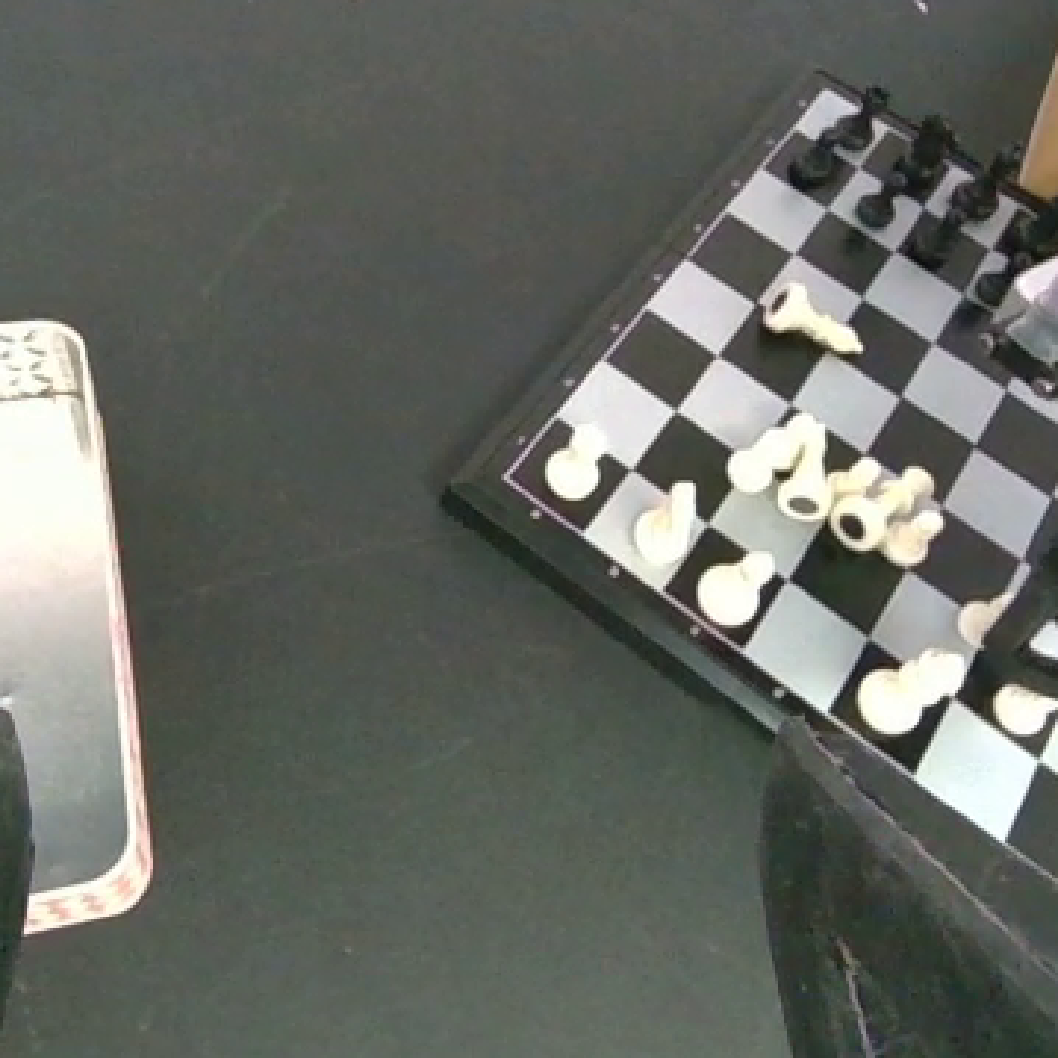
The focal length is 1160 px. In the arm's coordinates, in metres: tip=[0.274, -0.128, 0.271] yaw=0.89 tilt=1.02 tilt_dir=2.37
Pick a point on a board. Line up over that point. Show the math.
Board: at (673, 369)
Spot straight below the gripper: (273, 1023)
Offset right in the picture ≈ 0.132 m
Offset up in the picture ≈ 0.212 m
Picture right, in the arm's axes = (cos(yaw), sin(yaw)) = (cos(0.89), sin(0.89)) = (0.629, 0.777)
Picture up, in the arm's axes = (-sin(yaw), cos(yaw)) = (-0.777, 0.629)
Move = offset right × picture right + offset up × picture up = 0.132 × (0.629, 0.777) + 0.212 × (-0.777, 0.629) = (-0.082, 0.236) m
Target = tip + move = (0.274, -0.128) + (-0.082, 0.236) = (0.192, 0.108) m
Distance to move = √((-0.082)² + 0.236²) = 0.250 m
Lined up already (within 0.02 m)? 0.250 ≥ 0.02, so no
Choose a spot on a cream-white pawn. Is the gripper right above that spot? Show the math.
Cream-white pawn: at (732, 584)
Spot straight below the gripper: (273, 1023)
Offset right in the picture ≈ 0.139 m
Offset up in the picture ≈ 0.125 m
Picture right, in the arm's axes = (cos(yaw), sin(yaw)) = (cos(0.89), sin(0.89)) = (0.629, 0.777)
Picture up, in the arm's axes = (-sin(yaw), cos(yaw)) = (-0.777, 0.629)
Move = offset right × picture right + offset up × picture up = 0.139 × (0.629, 0.777) + 0.125 × (-0.777, 0.629) = (-0.010, 0.187) m
Target = tip + move = (0.274, -0.128) + (-0.010, 0.187) = (0.264, 0.059) m
Distance to move = √((-0.010)² + 0.187²) = 0.187 m
Lined up (within 0.02 m)? 0.187 ≥ 0.02, so no
